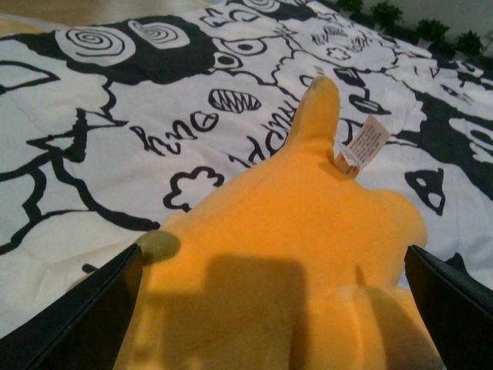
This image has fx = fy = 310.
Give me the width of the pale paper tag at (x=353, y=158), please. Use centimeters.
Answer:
1.8 cm
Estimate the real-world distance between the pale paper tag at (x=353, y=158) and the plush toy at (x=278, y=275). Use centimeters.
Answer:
10.0 cm
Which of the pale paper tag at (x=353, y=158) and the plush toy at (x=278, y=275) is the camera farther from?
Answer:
The pale paper tag
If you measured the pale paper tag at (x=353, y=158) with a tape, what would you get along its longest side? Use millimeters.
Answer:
40 mm
